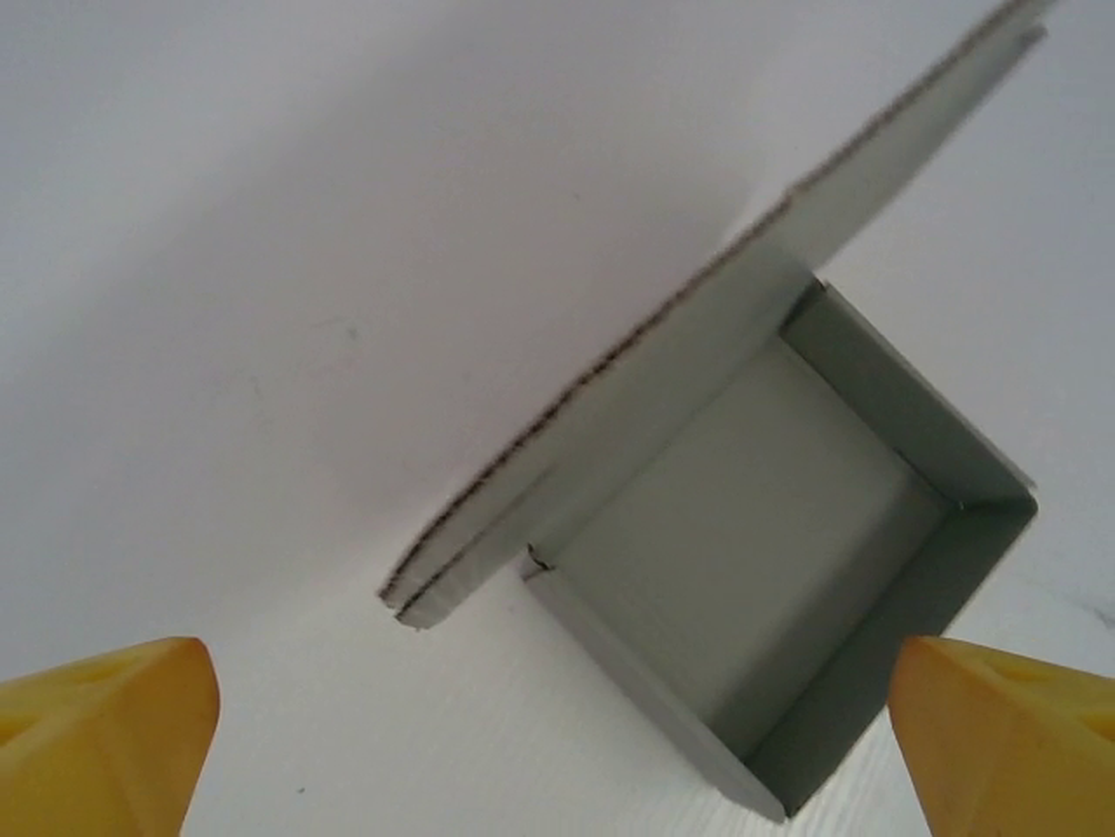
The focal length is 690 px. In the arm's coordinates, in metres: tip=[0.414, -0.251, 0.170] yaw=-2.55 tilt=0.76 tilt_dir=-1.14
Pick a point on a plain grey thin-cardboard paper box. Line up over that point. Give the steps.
Plain grey thin-cardboard paper box: pixel (750, 504)
Spot straight below the gripper: (503, 640)
Error right in the image ≈ 0.093 m
Error up in the image ≈ 0.049 m
Image right, in the arm's axes = (cos(yaw), sin(yaw)) = (cos(-2.55), sin(-2.55)) = (-0.830, -0.558)
Image up, in the arm's axes = (-sin(yaw), cos(yaw)) = (0.558, -0.830)
Move = error right × image right + error up × image up = 0.093 × (-0.830, -0.558) + 0.049 × (0.558, -0.830) = (-0.050, -0.093) m
Goal = tip + move = (0.414, -0.251) + (-0.050, -0.093) = (0.364, -0.344) m
Distance to move = √((-0.050)² + (-0.093)²) = 0.106 m
Lined up to begin with (within 0.02 m)? 0.106 ≥ 0.02, so no
